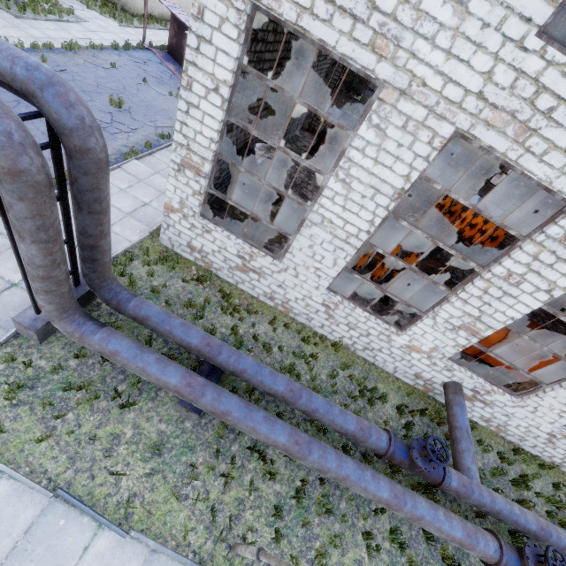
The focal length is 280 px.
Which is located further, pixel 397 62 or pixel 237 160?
pixel 237 160

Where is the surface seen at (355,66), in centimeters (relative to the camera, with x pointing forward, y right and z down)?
(541, 139, -413)

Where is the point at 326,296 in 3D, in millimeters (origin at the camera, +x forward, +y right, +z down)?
(8977, 1389, 435)

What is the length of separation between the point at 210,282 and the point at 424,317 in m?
6.84

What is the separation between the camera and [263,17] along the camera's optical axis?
25.0 ft

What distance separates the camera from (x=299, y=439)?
20.2 ft

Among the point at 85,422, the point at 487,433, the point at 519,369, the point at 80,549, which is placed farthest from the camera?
the point at 487,433

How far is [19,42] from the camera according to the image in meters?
14.4

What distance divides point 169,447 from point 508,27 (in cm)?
989

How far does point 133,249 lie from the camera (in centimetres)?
915

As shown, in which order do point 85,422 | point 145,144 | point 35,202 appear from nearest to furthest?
point 35,202 < point 85,422 < point 145,144

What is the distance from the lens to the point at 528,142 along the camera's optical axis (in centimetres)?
520

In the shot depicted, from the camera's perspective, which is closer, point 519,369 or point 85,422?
point 85,422

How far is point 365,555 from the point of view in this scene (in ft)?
21.1

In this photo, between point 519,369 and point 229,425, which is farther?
point 519,369

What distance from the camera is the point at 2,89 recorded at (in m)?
11.5

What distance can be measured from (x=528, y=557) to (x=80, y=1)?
1485 inches

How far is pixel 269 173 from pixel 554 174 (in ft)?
40.5

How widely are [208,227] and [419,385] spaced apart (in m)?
9.14

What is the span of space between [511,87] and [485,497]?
913 centimetres

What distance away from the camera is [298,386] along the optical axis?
6.98m

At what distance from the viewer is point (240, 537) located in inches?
227

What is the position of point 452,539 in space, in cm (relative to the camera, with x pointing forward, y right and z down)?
(632, 378, 574)
